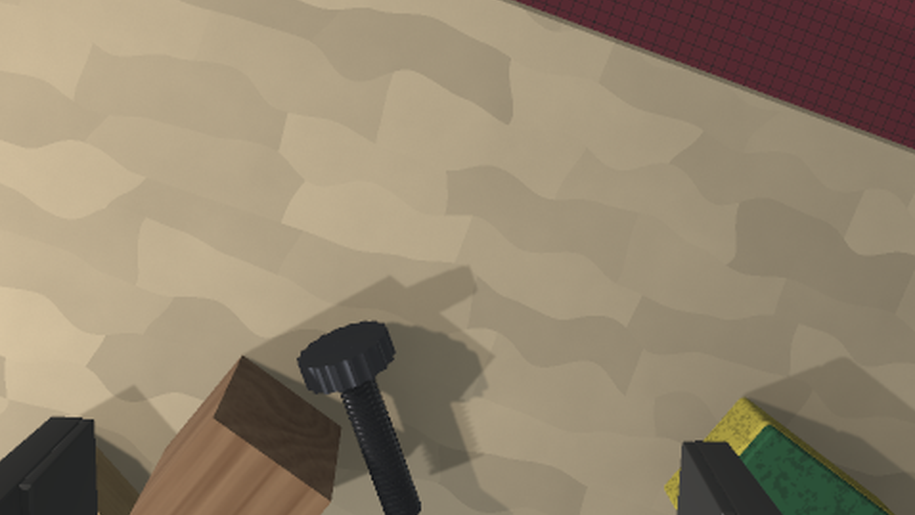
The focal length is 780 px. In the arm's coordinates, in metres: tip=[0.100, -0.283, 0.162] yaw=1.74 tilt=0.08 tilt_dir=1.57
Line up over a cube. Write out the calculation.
Cube: at (240, 481)
Where the gripper would land: (392, 215)
Gap right in the picture ≈ -0.053 m
Gap up in the picture ≈ -0.087 m
Picture right, in the arm's axes = (cos(yaw), sin(yaw)) = (cos(1.74), sin(1.74)) = (-0.168, 0.986)
Picture up, in the arm's axes = (-sin(yaw), cos(yaw)) = (-0.986, -0.168)
Move = gap right × picture right + gap up × picture up = -0.053 × (-0.168, 0.986) + (-0.087) × (-0.986, -0.168) = (0.095, -0.038) m
Target = tip + move = (0.100, -0.283) + (0.095, -0.038) = (0.195, -0.321) m
Distance to move = √(0.095² + (-0.038)²) = 0.102 m
Lined up to begin with (within 0.02 m)? 0.102 ≥ 0.02, so no
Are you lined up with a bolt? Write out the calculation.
Bolt: at (345, 370)
Where the gripper would land: (392, 215)
Gap right in the picture ≈ -0.017 m
Gap up in the picture ≈ -0.052 m
Picture right, in the arm's axes = (cos(yaw), sin(yaw)) = (cos(1.74), sin(1.74)) = (-0.168, 0.986)
Picture up, in the arm's axes = (-sin(yaw), cos(yaw)) = (-0.986, -0.168)
Move = gap right × picture right + gap up × picture up = -0.017 × (-0.168, 0.986) + (-0.052) × (-0.986, -0.168) = (0.054, -0.008) m
Target = tip + move = (0.100, -0.283) + (0.054, -0.008) = (0.154, -0.291) m
Distance to move = √(0.054² + (-0.008)²) = 0.055 m
Lined up (within 0.02 m)? 0.055 ≥ 0.02, so no
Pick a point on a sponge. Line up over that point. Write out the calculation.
Sponge: at (816, 502)
Where the gripper would land: (392, 215)
Gap right in the picture ≈ 0.179 m
Gap up in the picture ≈ -0.112 m
Picture right, in the arm's axes = (cos(yaw), sin(yaw)) = (cos(1.74), sin(1.74)) = (-0.168, 0.986)
Picture up, in the arm's axes = (-sin(yaw), cos(yaw)) = (-0.986, -0.168)
Move = gap right × picture right + gap up × picture up = 0.179 × (-0.168, 0.986) + (-0.112) × (-0.986, -0.168) = (0.080, 0.195) m
Target = tip + move = (0.100, -0.283) + (0.080, 0.195) = (0.180, -0.088) m
Distance to move = √(0.080² + 0.195²) = 0.211 m
Lined up to begin with (within 0.02 m)? 0.211 ≥ 0.02, so no
